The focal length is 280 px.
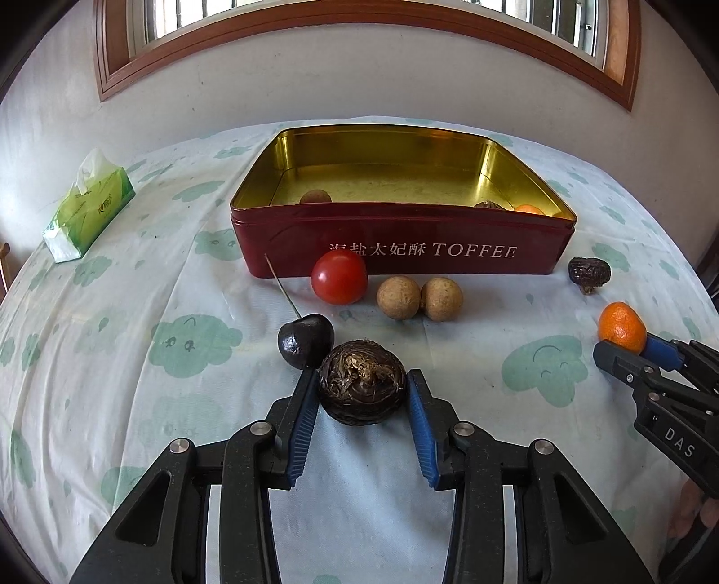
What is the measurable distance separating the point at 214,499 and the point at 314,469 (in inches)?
2.06

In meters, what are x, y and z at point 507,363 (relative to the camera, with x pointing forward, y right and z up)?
(0.135, 0.080, -0.033)

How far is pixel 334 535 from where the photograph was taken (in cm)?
8.3

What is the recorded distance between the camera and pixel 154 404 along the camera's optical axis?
0.113 metres

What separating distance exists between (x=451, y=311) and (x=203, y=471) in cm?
13.2

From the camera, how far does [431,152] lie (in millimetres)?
270

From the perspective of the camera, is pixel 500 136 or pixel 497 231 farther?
pixel 500 136

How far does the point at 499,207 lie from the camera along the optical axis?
0.638 feet

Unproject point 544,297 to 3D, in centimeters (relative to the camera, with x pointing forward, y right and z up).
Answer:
(16.5, 13.0, 0.5)

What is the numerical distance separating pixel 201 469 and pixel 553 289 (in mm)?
228

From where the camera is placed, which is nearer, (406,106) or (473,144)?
(473,144)

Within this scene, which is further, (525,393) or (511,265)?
(511,265)

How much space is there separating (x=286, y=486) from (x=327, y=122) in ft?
1.673

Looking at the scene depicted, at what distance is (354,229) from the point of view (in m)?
0.146

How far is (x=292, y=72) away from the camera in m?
0.435

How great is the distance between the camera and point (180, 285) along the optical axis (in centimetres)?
16.8

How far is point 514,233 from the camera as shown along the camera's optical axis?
0.149 m
